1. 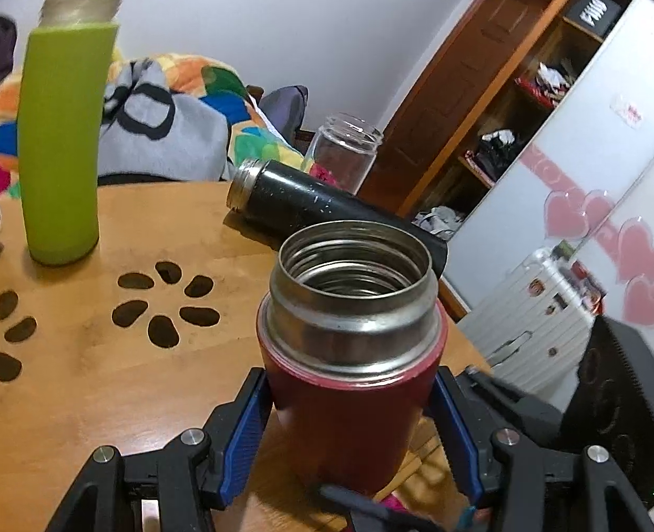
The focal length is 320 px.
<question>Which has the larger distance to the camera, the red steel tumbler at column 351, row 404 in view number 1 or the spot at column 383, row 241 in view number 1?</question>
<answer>The spot at column 383, row 241 in view number 1, by depth.</answer>
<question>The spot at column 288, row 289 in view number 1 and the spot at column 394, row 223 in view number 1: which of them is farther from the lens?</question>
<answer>My answer is the spot at column 394, row 223 in view number 1.</answer>
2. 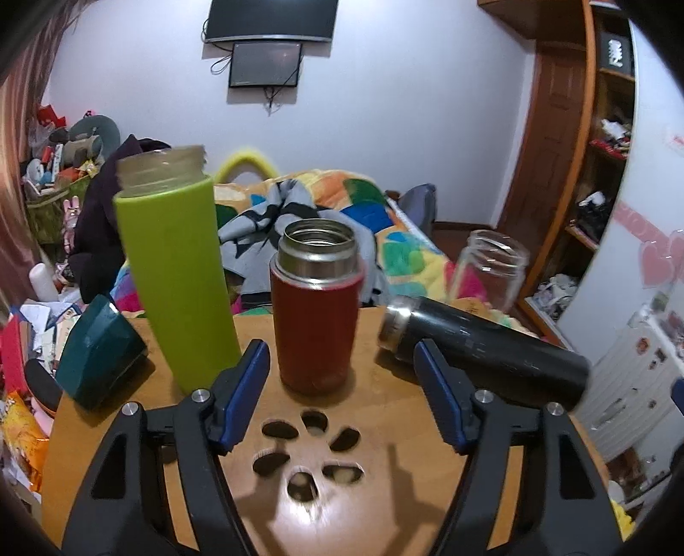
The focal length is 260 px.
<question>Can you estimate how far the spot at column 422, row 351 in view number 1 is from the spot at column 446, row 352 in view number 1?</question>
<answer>Close to 227 mm.</answer>
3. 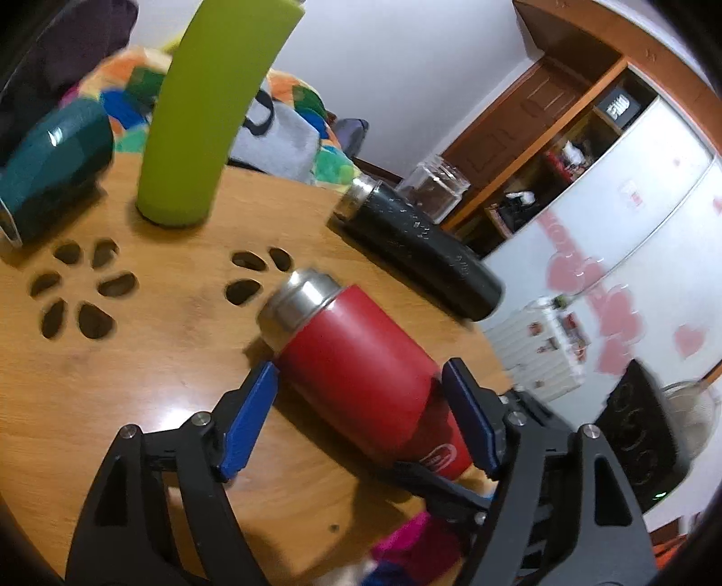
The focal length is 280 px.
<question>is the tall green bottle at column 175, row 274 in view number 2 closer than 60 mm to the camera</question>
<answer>No.</answer>
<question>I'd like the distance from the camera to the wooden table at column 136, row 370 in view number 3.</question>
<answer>Its depth is about 96 mm.</answer>
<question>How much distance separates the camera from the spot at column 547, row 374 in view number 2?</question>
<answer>It's roughly 156 mm from the lens.</answer>
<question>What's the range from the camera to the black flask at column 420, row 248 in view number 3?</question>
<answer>Its depth is about 267 mm.</answer>
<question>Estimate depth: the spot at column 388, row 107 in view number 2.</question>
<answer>Somewhere near 1437 mm.</answer>
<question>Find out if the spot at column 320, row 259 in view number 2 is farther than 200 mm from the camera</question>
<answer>No.</answer>
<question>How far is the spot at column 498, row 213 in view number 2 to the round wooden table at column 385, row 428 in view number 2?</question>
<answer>Somewhere around 2546 mm.</answer>
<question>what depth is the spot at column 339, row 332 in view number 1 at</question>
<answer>Its depth is about 76 mm.</answer>
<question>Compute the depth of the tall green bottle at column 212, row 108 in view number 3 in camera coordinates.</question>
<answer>I'd say 115 mm.</answer>
